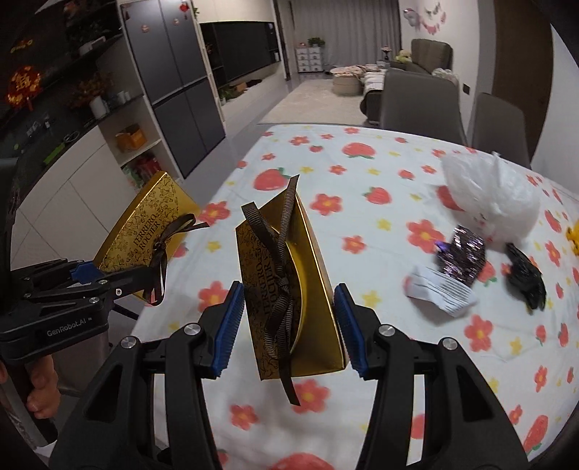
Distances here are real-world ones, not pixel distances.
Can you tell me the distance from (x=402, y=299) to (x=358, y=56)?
20.534 feet

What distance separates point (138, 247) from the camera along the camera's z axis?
0.15m

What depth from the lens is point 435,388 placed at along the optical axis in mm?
50

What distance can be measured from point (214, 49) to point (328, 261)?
3178mm

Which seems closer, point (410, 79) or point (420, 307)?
point (420, 307)

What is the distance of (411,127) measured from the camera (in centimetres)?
78.2

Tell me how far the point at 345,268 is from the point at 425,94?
3.057 feet

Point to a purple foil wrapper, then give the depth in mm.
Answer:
(461,259), 235 mm

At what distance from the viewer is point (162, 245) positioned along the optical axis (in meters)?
0.16

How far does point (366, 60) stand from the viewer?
4.20m

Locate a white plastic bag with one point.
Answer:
[489,195]

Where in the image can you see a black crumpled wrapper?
(525, 282)

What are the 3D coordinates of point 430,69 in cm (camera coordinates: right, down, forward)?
(179.3, -207.4, 183.1)

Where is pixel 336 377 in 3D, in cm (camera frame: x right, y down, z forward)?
(5.2, 16.1, 20.6)

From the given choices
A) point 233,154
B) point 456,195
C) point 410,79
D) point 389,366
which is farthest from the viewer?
point 233,154

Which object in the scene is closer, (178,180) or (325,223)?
(325,223)

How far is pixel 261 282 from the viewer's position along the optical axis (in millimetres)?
120

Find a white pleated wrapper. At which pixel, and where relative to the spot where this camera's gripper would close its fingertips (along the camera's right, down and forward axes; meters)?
(440, 289), offset (0.185, 0.034, 0.094)

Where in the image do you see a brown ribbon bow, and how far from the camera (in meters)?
(279, 253), 0.106 meters

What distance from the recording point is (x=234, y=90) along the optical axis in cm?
276.0

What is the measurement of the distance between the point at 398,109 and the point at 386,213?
72.1 centimetres

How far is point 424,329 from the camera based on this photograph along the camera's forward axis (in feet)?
0.72
